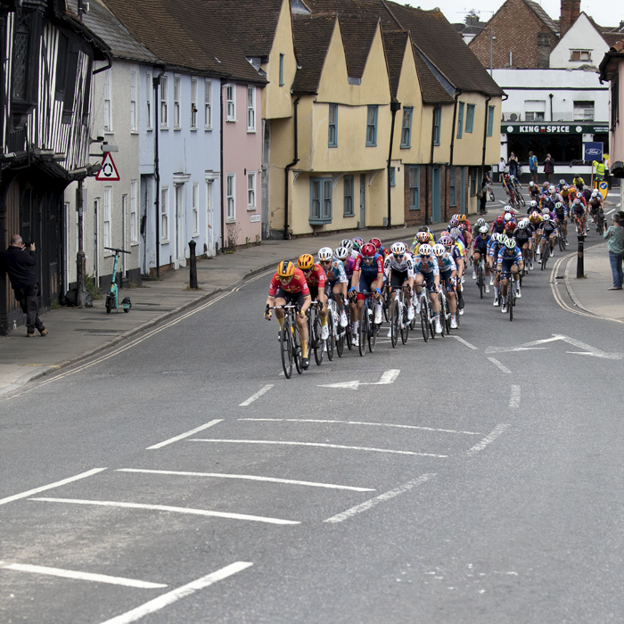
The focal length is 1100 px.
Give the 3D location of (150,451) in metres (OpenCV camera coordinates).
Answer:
(-1.59, 1.37, 10.77)

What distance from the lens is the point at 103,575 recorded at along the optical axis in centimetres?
672

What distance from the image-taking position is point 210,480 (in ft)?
30.7

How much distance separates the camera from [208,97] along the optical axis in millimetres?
38000

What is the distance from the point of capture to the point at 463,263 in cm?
2245

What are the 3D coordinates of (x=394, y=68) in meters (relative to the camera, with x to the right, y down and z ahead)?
(3.97, -11.74, 52.91)

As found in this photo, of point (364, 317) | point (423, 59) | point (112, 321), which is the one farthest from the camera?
point (423, 59)

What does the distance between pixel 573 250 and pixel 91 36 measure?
962 inches

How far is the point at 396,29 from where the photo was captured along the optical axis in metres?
57.2

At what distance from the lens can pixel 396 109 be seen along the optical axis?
52.0m

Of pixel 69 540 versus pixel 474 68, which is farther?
pixel 474 68

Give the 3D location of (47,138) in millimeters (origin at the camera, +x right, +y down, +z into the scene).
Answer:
(-5509, -3614, 22906)

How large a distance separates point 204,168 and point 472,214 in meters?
27.8

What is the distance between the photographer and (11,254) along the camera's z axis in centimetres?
2023

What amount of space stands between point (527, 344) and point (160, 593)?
45.2 ft

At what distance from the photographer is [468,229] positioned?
1149 inches

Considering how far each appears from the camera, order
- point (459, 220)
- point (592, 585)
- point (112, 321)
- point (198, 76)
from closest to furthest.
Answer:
point (592, 585) < point (112, 321) < point (459, 220) < point (198, 76)

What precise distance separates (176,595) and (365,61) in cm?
4474

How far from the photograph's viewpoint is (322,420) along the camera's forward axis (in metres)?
12.2

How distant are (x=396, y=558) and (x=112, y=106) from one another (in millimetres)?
24148

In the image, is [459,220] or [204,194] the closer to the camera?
[459,220]

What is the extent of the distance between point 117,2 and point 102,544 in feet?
95.5

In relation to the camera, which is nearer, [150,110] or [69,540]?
[69,540]
